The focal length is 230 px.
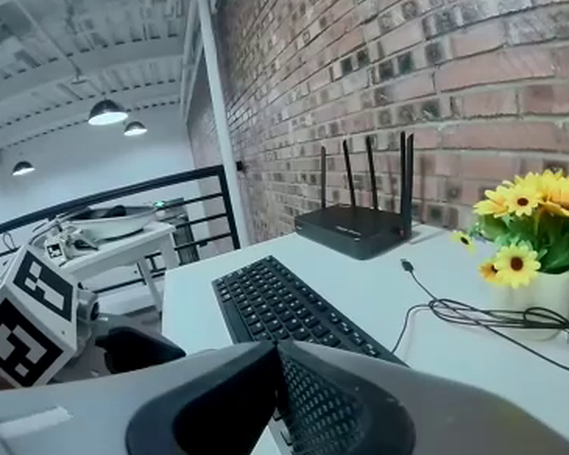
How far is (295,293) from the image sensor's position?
1.035 ft

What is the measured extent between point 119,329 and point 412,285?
0.385 meters

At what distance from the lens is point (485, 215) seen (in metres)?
0.220

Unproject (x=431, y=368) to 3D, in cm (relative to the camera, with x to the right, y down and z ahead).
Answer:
(14.6, 14.0, 19.2)

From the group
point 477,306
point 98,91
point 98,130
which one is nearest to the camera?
point 477,306

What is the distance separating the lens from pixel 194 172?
172.9cm

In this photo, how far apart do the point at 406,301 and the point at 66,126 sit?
5.990 metres

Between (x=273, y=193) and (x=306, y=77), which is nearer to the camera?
(x=306, y=77)

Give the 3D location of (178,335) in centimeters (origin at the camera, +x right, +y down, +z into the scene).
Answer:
(-14.9, 15.4, 29.6)

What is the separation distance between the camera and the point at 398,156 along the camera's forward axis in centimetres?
56.5

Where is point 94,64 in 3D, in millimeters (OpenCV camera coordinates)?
(-2529, -2195, 2209)

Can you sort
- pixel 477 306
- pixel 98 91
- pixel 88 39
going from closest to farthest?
pixel 477 306 < pixel 88 39 < pixel 98 91

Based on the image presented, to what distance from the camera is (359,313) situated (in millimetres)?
295

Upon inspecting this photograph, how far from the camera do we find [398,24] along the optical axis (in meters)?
0.421

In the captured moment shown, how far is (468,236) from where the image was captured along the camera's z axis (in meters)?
0.238

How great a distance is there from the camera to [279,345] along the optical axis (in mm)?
102

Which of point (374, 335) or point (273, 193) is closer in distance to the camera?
point (374, 335)

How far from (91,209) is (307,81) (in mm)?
1125

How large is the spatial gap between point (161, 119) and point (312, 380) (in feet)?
17.983

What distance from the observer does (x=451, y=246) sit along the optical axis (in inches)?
16.16

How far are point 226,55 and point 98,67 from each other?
228.0 centimetres

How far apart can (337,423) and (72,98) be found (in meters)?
5.738

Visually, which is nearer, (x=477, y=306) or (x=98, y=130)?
(x=477, y=306)
